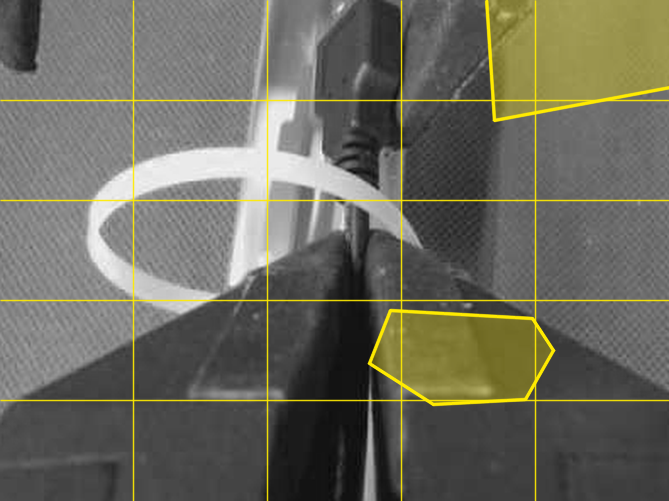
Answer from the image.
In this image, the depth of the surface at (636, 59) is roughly 255 mm.
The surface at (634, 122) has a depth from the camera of 249 mm.
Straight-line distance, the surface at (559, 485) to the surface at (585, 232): 174 mm.
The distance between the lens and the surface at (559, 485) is 70 mm.
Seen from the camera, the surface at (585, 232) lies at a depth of 238 mm.
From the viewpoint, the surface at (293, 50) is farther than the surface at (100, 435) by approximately 148 mm.
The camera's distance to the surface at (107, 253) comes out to 186 mm.
